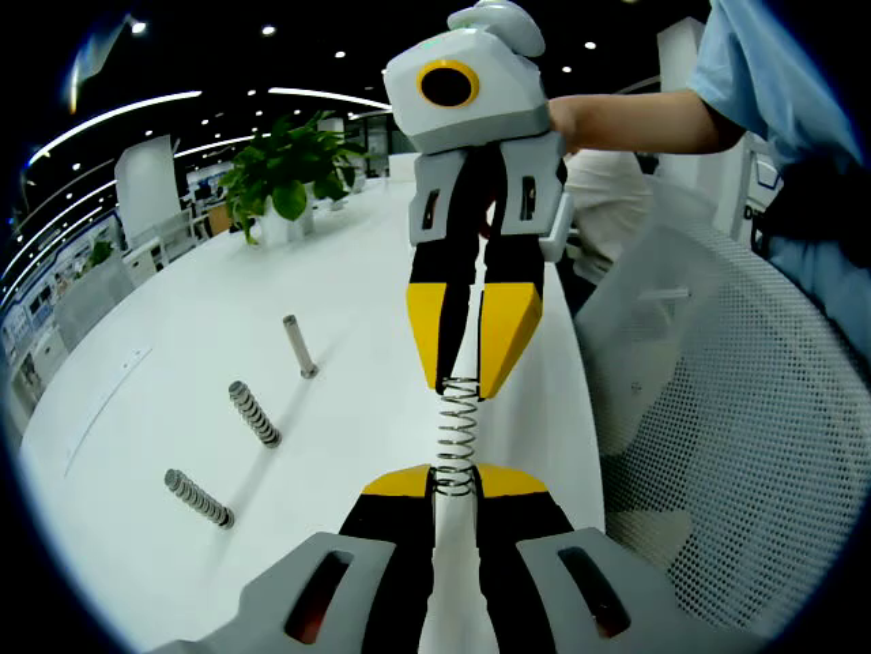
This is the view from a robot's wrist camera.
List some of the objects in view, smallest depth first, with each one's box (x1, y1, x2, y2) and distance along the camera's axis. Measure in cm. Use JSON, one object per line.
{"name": "metal pin", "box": [283, 315, 318, 379], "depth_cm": 23.5}
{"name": "green potted plant", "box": [220, 112, 365, 244], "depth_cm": 44.6}

